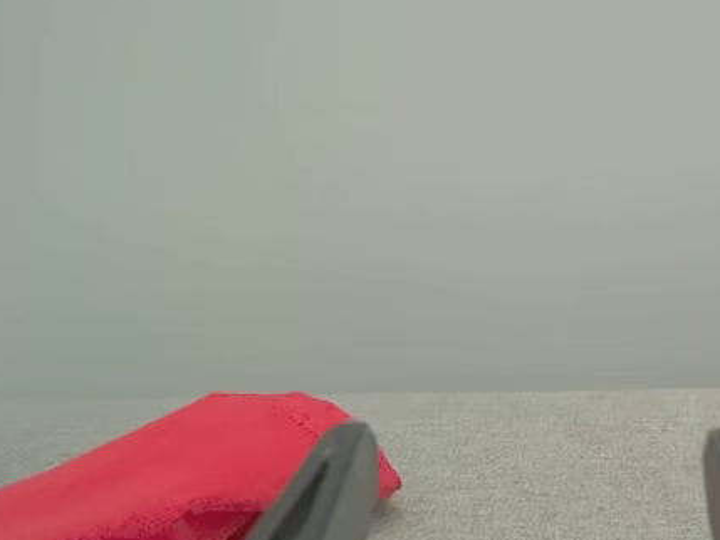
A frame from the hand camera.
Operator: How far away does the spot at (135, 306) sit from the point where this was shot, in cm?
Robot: 77.5 centimeters
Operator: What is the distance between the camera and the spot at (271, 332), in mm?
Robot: 741 millimeters
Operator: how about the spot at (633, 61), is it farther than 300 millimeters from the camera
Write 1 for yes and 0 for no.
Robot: 1
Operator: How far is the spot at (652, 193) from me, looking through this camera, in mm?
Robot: 593 millimeters
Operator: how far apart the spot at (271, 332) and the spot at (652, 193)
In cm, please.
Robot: 34.5 centimeters
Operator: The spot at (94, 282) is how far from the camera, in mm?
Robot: 778 millimeters
